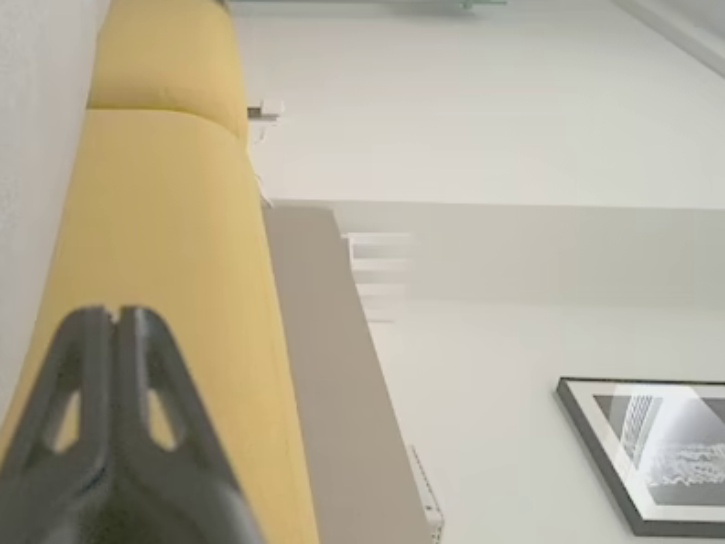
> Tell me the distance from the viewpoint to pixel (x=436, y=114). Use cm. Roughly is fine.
272
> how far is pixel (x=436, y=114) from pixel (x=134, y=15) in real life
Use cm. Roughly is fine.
96
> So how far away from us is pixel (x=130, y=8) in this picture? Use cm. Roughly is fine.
220
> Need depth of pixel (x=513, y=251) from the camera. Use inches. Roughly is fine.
94
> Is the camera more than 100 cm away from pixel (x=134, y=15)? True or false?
True
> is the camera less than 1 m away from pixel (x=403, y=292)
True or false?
False
